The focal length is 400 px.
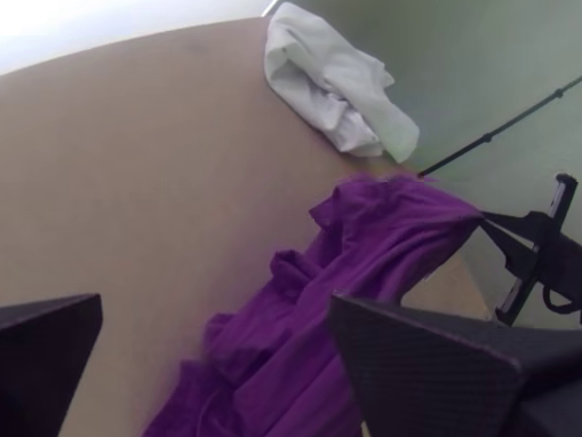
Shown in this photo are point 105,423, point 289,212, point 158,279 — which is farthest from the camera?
point 289,212

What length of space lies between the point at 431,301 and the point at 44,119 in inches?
24.50

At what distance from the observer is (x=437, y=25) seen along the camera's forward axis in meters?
1.522

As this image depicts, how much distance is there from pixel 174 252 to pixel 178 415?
160mm

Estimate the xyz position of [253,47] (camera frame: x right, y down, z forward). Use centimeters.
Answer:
(-5.2, -27.0, 58.2)

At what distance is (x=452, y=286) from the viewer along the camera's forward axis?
699mm

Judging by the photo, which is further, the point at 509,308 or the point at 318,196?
the point at 318,196

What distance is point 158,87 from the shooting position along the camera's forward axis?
435mm

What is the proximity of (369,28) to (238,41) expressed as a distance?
1.317 metres

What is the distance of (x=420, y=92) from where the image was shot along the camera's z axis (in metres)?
1.725

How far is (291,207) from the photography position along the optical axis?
0.499m

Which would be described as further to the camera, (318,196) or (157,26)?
(157,26)

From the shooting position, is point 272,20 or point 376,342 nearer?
point 376,342

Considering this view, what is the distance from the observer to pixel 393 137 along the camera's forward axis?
661 mm

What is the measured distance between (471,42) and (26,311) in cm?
182.6

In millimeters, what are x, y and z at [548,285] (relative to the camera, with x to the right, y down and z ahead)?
(281, 72, 355)

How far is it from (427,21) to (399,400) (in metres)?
1.816

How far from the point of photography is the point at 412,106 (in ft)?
5.857

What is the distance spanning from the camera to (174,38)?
48.5cm

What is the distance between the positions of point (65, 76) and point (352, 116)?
16.51 inches

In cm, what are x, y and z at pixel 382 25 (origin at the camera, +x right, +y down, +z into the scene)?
(45.5, -86.8, 163.4)

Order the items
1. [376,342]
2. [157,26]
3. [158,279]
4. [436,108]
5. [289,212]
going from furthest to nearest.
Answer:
1. [436,108]
2. [157,26]
3. [289,212]
4. [158,279]
5. [376,342]

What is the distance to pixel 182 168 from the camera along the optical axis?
0.418 meters
